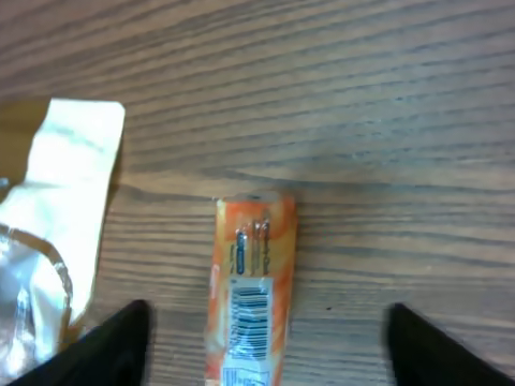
Question: Does the orange stick packet @ (252, 295) lie closer than 3.9 cm to the tips of the claw? (yes/no)
Answer: yes

